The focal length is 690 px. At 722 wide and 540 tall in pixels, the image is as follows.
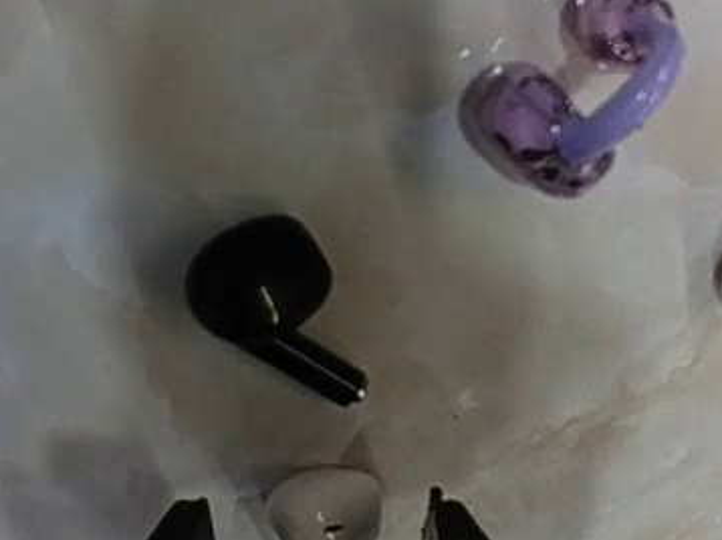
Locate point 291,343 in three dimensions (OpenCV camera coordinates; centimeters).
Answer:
(-0.9, 1.0, 9.4)

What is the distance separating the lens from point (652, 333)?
10.2 cm

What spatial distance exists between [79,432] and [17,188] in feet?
0.13

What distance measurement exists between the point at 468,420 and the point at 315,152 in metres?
0.05

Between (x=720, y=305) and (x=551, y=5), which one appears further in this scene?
(x=720, y=305)

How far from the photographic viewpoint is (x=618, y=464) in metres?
0.11

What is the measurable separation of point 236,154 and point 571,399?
6.4 centimetres

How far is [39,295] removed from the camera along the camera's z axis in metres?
0.09

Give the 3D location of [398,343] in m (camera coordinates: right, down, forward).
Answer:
(0.005, 0.011, 0.099)

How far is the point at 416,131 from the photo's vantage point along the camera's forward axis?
0.09m

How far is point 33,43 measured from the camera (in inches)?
3.08

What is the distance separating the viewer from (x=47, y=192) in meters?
0.09

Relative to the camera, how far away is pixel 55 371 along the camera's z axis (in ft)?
0.32

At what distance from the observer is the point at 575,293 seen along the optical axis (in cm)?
9.8

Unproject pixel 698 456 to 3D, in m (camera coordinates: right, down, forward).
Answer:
(0.062, 0.036, 0.114)

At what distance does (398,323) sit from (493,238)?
0.059 ft

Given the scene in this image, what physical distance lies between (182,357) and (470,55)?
5.8 cm

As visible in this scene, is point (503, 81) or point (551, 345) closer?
point (503, 81)

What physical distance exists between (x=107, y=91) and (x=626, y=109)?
0.204 ft

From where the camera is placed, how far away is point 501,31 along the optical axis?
0.08 metres
